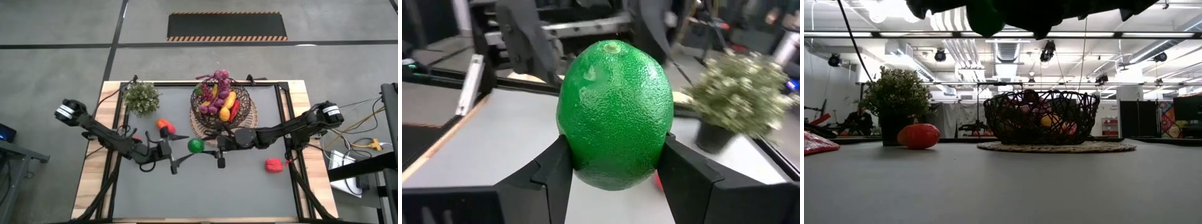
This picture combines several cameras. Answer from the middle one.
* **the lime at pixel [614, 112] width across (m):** 0.051
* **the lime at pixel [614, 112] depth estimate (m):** 0.082
